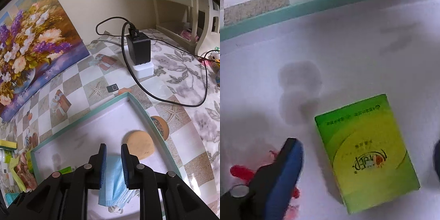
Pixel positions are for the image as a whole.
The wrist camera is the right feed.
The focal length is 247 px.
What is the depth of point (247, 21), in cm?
15.6
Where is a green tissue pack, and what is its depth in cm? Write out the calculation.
Position in the image: (368, 153)
Edge pixels: (330, 166), (404, 140)
Size in the image = sqrt((404 - 330)^2 + (166 - 140)^2) = 78 px
Actual size ≈ 4.6 cm
Distance from the camera = focal length * actual size / size in the image = 247 * 4.6 / 78 = 14.6 cm
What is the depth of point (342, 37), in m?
0.19
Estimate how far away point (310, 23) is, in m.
0.18
